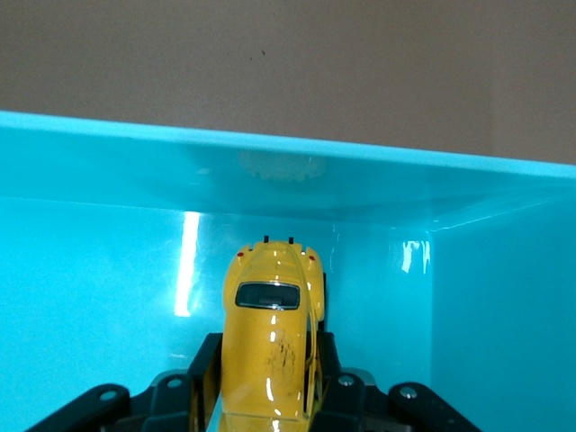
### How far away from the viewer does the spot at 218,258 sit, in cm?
18.7

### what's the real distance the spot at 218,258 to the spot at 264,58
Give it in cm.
12.2

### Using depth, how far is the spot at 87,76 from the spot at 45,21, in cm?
4.1

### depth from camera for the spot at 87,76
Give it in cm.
19.6

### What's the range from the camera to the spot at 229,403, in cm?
13.5

